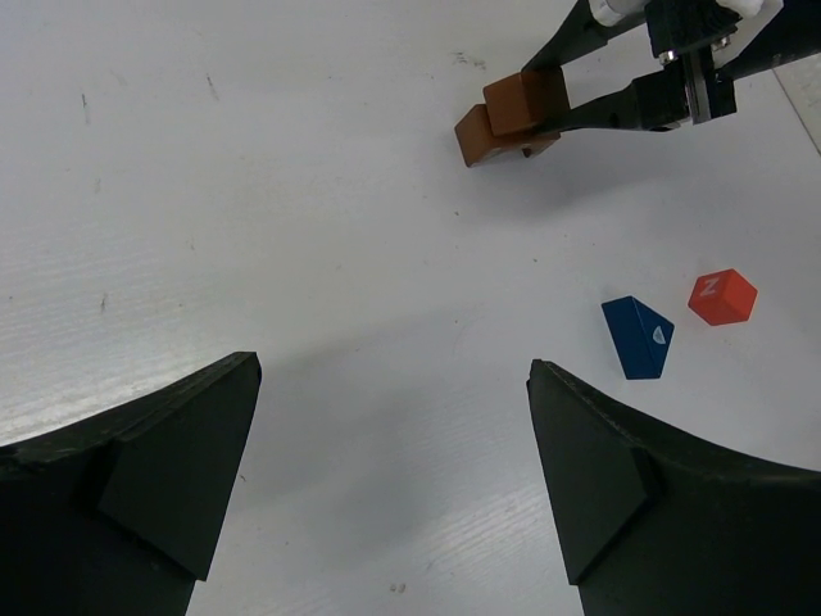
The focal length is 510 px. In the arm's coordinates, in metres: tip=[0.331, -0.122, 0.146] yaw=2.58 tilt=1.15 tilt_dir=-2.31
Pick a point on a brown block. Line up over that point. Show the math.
Brown block: pixel (529, 96)
Spot straight below the gripper: (308, 396)
Gap right in the image ~ 0.105 m
Gap up in the image ~ 0.170 m
Image right, in the arm's axes = (cos(yaw), sin(yaw)) = (cos(2.58), sin(2.58)) = (-0.846, 0.533)
Image up, in the arm's axes = (-sin(yaw), cos(yaw)) = (-0.533, -0.846)
Move = gap right * image right + gap up * image up = 0.105 * (-0.846, 0.533) + 0.170 * (-0.533, -0.846) = (-0.179, -0.088) m
Target = tip + move = (0.331, -0.122) + (-0.179, -0.088) = (0.152, -0.210) m
Distance to move = sqrt((-0.179)**2 + (-0.088)**2) = 0.199 m
Already lined up (within 0.02 m)? 0.199 >= 0.02, so no
